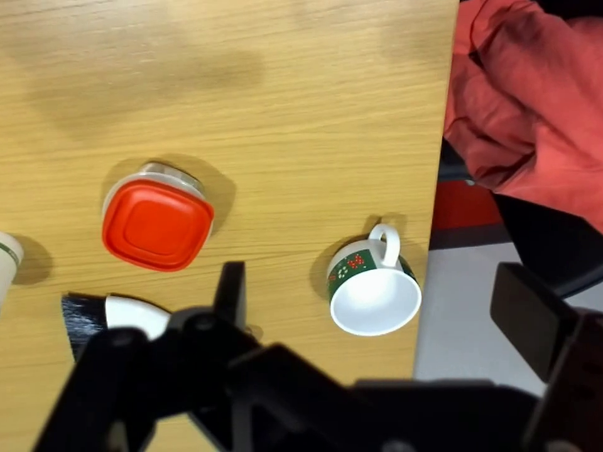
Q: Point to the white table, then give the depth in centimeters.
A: There isn't a white table in this view.
Q: Where in the image can you see a white-and-green mug?
A: (375, 301)
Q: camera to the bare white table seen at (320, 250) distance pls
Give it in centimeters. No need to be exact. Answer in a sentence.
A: I can't see the bare white table here.
Q: Point to a light wooden table, then give the depth in centimeters.
A: (284, 126), 56 cm
Q: Which one is more in the foreground, point (441, 309) or the red lid? Tell me briefly.
A: Closer: the red lid
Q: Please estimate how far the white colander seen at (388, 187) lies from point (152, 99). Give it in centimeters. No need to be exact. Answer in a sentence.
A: I can't answer that: there isn't a white colander in the photo.
